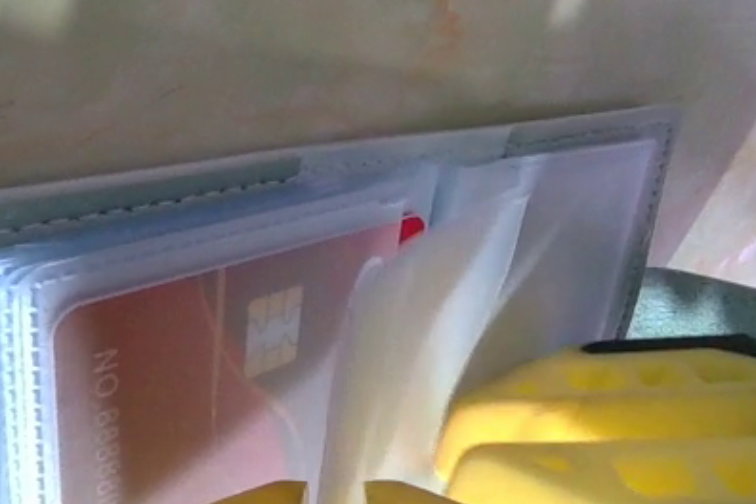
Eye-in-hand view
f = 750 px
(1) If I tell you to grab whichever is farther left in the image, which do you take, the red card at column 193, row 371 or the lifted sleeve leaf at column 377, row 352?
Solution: The red card
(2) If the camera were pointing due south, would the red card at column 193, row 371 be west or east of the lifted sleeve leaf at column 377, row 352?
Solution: East
